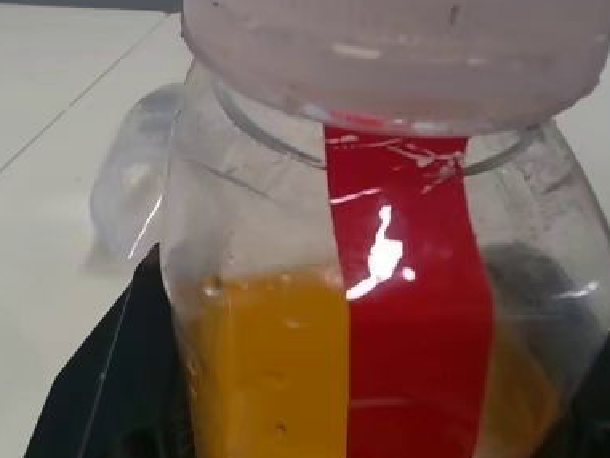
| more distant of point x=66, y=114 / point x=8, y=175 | point x=66, y=114 |
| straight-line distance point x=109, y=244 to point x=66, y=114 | 17 cm |
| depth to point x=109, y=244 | 28 cm |
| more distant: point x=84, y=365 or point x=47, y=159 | point x=47, y=159 |
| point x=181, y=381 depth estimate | 7 cm |
